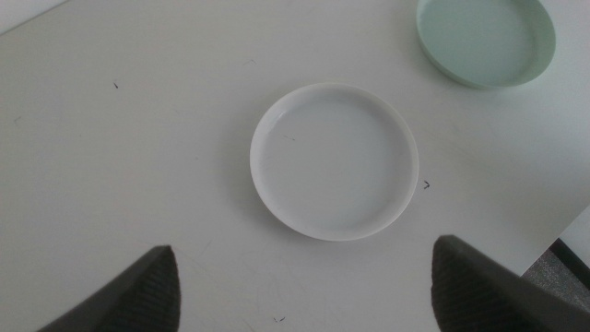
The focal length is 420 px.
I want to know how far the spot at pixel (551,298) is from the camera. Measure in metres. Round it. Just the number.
0.08
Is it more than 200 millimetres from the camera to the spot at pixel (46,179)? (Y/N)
Y
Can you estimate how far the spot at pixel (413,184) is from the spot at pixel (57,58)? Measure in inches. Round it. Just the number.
18
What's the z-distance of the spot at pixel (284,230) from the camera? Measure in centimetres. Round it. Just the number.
45
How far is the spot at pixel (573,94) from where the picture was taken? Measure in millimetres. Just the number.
533
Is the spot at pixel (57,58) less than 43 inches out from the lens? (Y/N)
Y
